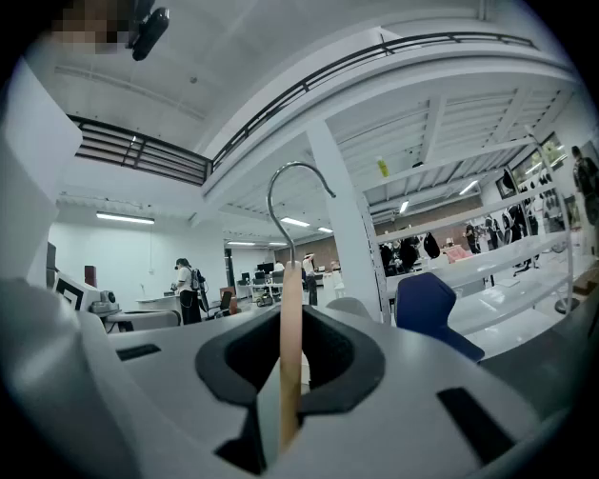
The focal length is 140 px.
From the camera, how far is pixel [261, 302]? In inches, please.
191.9 in
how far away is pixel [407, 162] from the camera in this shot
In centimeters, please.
224.3 cm
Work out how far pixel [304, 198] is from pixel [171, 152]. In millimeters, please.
2988 mm
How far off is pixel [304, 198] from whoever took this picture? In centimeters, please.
332.7 cm
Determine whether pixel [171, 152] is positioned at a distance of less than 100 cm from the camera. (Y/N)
N
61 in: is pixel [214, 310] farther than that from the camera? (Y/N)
Y
